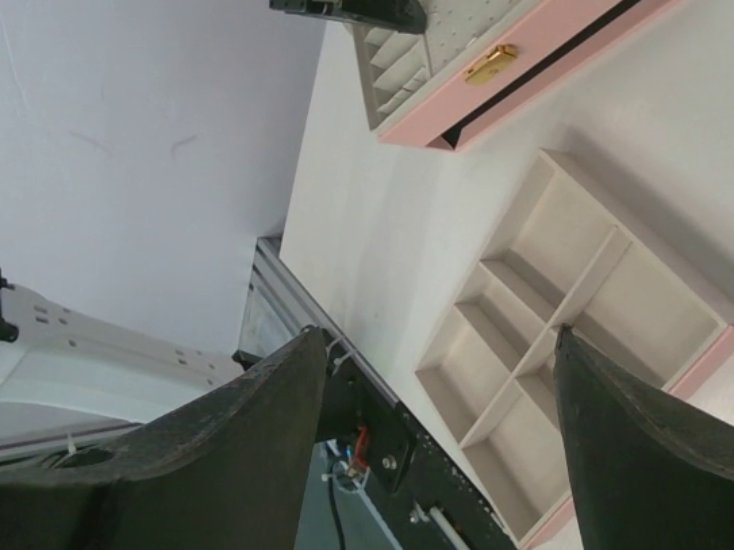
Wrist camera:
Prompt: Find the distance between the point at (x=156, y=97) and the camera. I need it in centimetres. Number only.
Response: 68.1

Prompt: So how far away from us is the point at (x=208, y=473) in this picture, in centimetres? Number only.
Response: 7.8

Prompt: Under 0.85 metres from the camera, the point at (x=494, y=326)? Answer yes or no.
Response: yes

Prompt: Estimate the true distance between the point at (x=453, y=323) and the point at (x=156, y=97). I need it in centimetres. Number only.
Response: 43.9

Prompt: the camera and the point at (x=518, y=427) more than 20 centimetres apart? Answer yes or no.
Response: yes

